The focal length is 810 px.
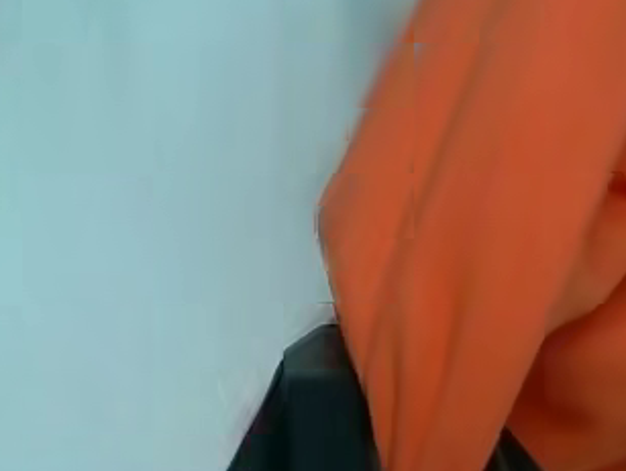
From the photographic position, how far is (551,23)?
89 mm

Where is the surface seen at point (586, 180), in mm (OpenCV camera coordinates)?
(26, -5, 78)

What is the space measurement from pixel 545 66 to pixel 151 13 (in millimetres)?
266

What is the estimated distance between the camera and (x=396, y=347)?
7.2 cm

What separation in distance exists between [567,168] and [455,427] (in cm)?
2.8

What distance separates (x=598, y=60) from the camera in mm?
86

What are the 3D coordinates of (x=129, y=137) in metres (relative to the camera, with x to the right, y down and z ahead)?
(-0.068, -0.036, 0.299)

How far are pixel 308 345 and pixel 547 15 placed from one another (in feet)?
0.14

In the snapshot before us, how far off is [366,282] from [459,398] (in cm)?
1.8

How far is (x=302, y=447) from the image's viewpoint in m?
0.07

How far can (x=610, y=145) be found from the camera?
81mm

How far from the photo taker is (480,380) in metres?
0.07

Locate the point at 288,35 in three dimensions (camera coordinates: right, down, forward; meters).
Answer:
(-0.010, -0.083, 0.340)

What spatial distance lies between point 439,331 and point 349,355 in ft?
0.04

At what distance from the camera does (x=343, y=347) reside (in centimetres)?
8.2

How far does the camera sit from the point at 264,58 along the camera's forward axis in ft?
1.08

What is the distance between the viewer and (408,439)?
0.07 m
